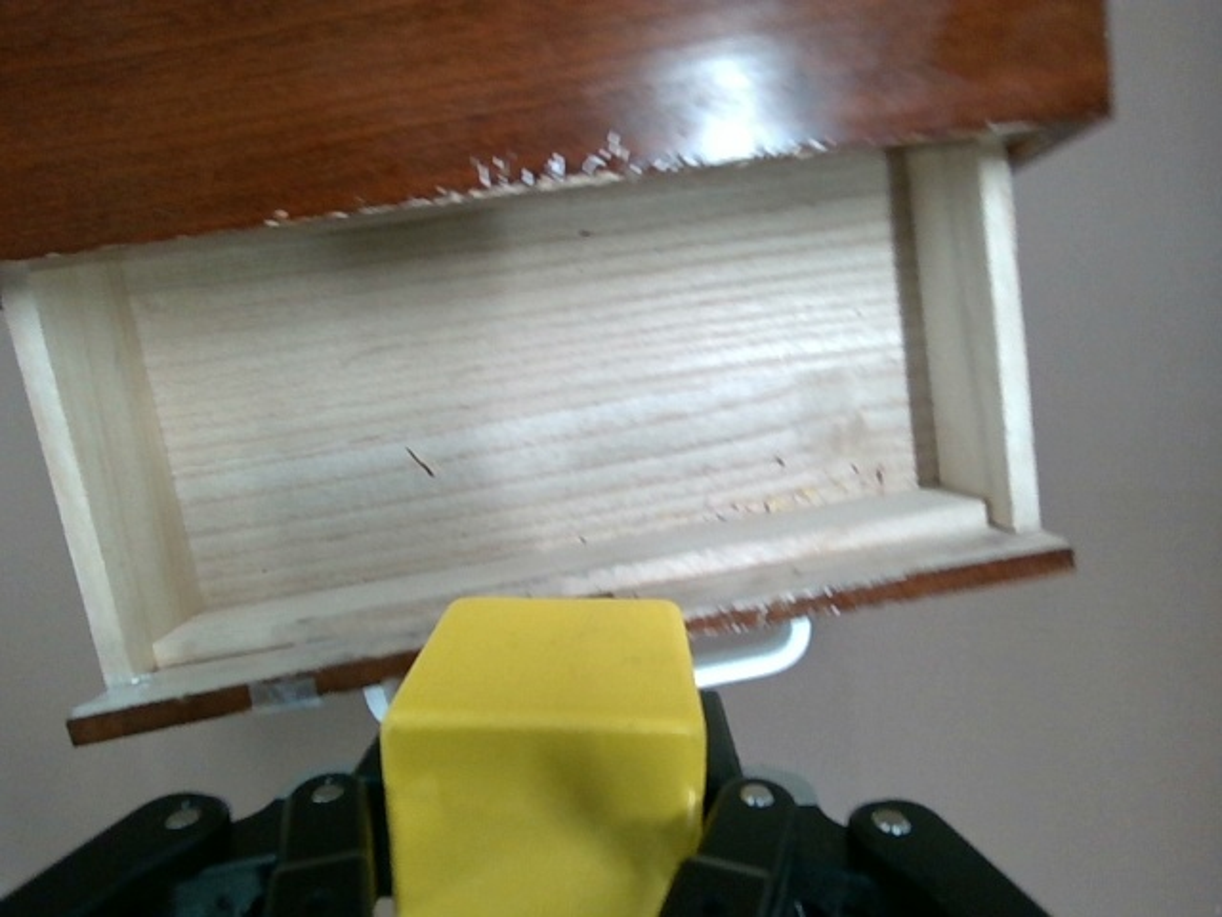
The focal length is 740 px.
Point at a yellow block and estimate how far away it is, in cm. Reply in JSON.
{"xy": [545, 721], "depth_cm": 11.1}
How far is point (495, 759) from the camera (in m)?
0.11
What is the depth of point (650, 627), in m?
0.14
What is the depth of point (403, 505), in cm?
29.1
